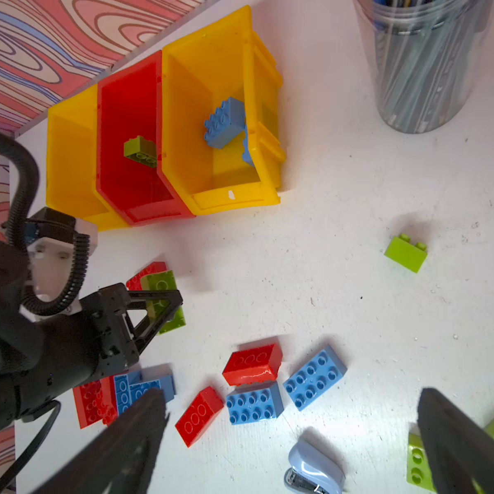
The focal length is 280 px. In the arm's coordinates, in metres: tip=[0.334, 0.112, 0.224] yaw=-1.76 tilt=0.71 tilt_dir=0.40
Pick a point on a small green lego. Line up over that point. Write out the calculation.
Small green lego: at (406, 254)
Going straight down, the gripper lands at: (373, 317)
Error right in the image ~ 0.035 m
Error up in the image ~ 0.058 m
Image right, in the arm's axes = (cos(yaw), sin(yaw)) = (cos(-1.76), sin(-1.76)) = (-0.188, -0.982)
Image up, in the arm's axes = (-sin(yaw), cos(yaw)) = (0.982, -0.188)
Move = error right * image right + error up * image up = 0.035 * (-0.188, -0.982) + 0.058 * (0.982, -0.188) = (0.050, -0.045) m
New position = tip + move = (0.334, 0.112) + (0.050, -0.045) = (0.384, 0.067) m
Distance to move = sqrt(0.050**2 + (-0.045)**2) = 0.067 m
Lined up already (within 0.02 m)? 0.067 >= 0.02, so no
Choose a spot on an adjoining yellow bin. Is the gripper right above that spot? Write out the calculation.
Adjoining yellow bin: at (220, 64)
Going straight down, the gripper lands at: (373, 317)
Error right in the image ~ -0.161 m
Error up in the image ~ 0.280 m
Image right, in the arm's axes = (cos(yaw), sin(yaw)) = (cos(-1.76), sin(-1.76)) = (-0.188, -0.982)
Image up, in the arm's axes = (-sin(yaw), cos(yaw)) = (0.982, -0.188)
Move = error right * image right + error up * image up = -0.161 * (-0.188, -0.982) + 0.280 * (0.982, -0.188) = (0.305, 0.105) m
New position = tip + move = (0.334, 0.112) + (0.305, 0.105) = (0.639, 0.217) m
Distance to move = sqrt(0.305**2 + 0.105**2) = 0.323 m
Lined up (within 0.02 m)? 0.323 >= 0.02, so no
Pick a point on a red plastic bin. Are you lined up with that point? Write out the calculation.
Red plastic bin: at (129, 184)
Going straight down, the gripper lands at: (373, 317)
Error right in the image ~ -0.321 m
Error up in the image ~ 0.163 m
Image right, in the arm's axes = (cos(yaw), sin(yaw)) = (cos(-1.76), sin(-1.76)) = (-0.188, -0.982)
Image up, in the arm's axes = (-sin(yaw), cos(yaw)) = (0.982, -0.188)
Move = error right * image right + error up * image up = -0.321 * (-0.188, -0.982) + 0.163 * (0.982, -0.188) = (0.220, 0.285) m
New position = tip + move = (0.334, 0.112) + (0.220, 0.285) = (0.554, 0.397) m
Distance to move = sqrt(0.220**2 + 0.285**2) = 0.360 m
Lined up (within 0.02 m)? 0.360 >= 0.02, so no
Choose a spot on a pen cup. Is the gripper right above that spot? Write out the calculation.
Pen cup: at (420, 36)
Going straight down, the gripper lands at: (373, 317)
Error right in the image ~ 0.051 m
Error up in the image ~ 0.171 m
Image right, in the arm's axes = (cos(yaw), sin(yaw)) = (cos(-1.76), sin(-1.76)) = (-0.188, -0.982)
Image up, in the arm's axes = (-sin(yaw), cos(yaw)) = (0.982, -0.188)
Move = error right * image right + error up * image up = 0.051 * (-0.188, -0.982) + 0.171 * (0.982, -0.188) = (0.158, -0.082) m
New position = tip + move = (0.334, 0.112) + (0.158, -0.082) = (0.492, 0.030) m
Distance to move = sqrt(0.158**2 + (-0.082)**2) = 0.178 m
Lined up (within 0.02 m)? 0.178 >= 0.02, so no
